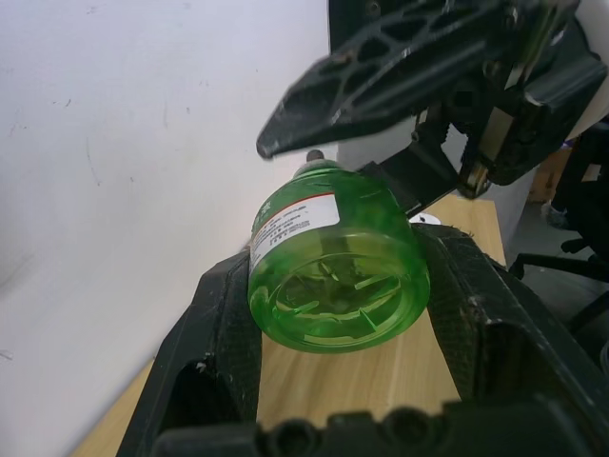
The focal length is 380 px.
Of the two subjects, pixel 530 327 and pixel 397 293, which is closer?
pixel 530 327

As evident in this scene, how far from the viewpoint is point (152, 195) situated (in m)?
0.28

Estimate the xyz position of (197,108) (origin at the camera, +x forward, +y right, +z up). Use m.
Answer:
(0.305, -0.091, 0.100)

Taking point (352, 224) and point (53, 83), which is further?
point (53, 83)

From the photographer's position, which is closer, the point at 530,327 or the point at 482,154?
the point at 530,327

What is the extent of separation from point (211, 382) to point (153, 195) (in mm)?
242

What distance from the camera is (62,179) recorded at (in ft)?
0.67

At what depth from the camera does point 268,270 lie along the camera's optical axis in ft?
0.26

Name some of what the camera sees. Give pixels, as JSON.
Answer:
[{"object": "green bottle", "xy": [335, 261]}]

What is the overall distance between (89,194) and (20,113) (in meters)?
0.06

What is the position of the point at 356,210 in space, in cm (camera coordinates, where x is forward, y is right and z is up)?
(8.1, 1.0, 0.4)

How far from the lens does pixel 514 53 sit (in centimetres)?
9.3

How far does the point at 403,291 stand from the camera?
0.09 metres

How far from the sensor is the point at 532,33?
89 mm

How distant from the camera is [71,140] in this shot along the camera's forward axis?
204mm

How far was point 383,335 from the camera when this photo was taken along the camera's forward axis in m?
0.09

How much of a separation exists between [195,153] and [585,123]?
273 mm

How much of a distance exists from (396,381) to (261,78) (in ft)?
1.06
